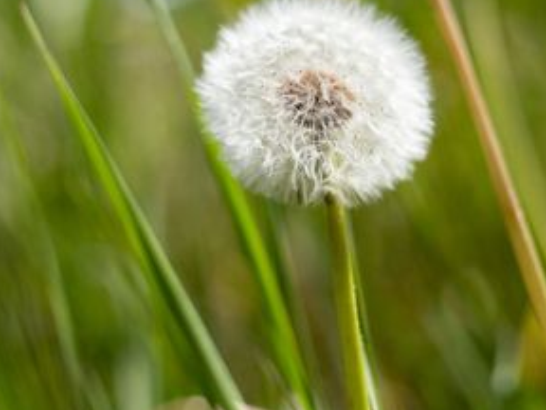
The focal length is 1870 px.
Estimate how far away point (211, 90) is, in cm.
35.5
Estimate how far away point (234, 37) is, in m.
0.362
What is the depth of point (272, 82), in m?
0.354
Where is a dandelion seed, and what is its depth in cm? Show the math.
Location: (317, 99)
Edges: (203, 63), (429, 135)
Apparent span = sqrt((429 - 203)**2 + (135 - 63)**2) = 237 px
True span ~ 4.5 cm
Distance = focal length * true span / apparent span = 1870 * 4.5 / 237 = 35.5 cm
